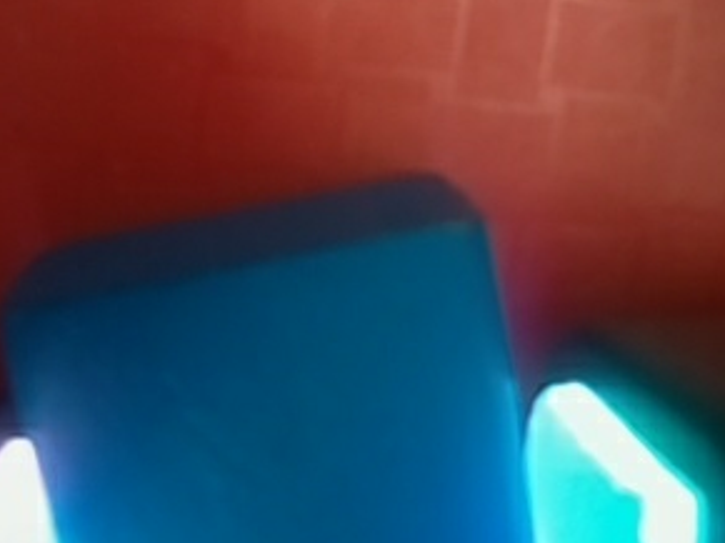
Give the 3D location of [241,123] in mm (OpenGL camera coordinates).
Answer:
(-9, 11, -60)

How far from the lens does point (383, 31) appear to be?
0.198 ft

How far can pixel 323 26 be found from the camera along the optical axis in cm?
6.0

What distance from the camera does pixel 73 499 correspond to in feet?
0.165

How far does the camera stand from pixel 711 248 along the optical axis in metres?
0.068

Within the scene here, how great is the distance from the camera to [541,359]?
0.069 meters

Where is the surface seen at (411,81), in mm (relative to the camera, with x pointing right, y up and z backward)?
(4, 14, -62)

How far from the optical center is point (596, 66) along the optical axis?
63mm

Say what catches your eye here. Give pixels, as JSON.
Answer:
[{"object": "blue block", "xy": [276, 471]}]

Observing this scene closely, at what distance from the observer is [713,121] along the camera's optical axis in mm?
66

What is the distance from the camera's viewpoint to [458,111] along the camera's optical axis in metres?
0.063

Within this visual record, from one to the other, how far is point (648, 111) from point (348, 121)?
0.024m
